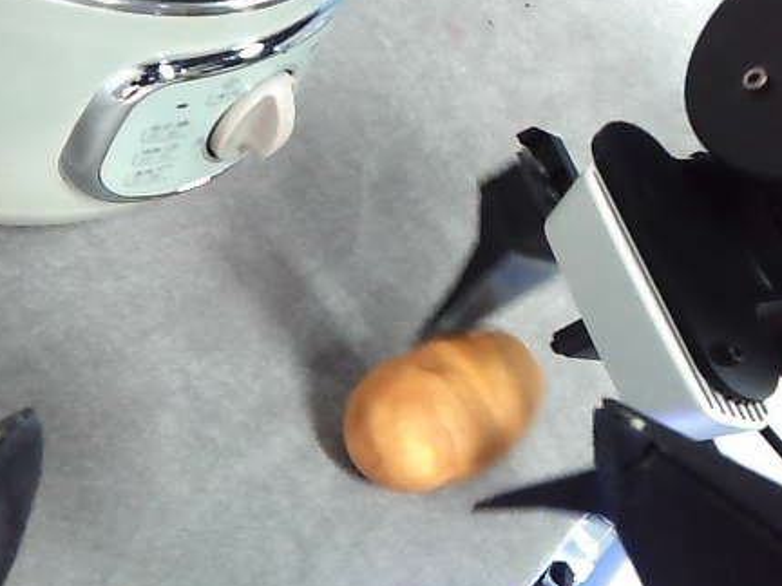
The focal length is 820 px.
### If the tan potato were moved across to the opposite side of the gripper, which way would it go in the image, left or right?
left

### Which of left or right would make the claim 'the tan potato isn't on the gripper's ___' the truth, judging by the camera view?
left

